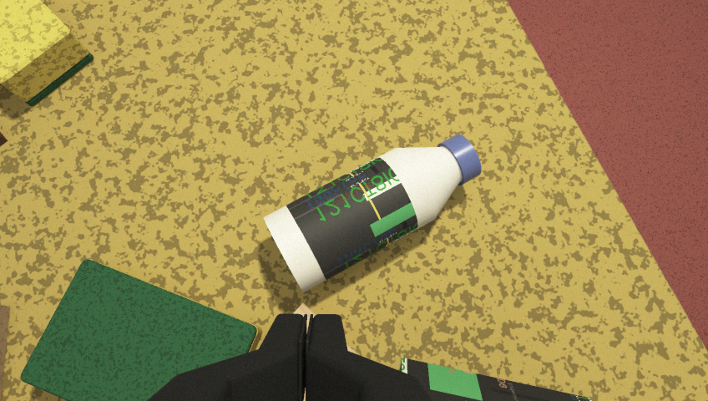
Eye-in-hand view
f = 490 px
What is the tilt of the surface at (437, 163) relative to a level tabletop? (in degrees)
26°

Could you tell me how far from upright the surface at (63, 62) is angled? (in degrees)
0°

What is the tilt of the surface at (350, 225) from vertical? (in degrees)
71°

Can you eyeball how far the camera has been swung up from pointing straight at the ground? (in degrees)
16°

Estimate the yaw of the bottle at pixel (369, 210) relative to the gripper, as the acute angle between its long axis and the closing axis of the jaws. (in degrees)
30°

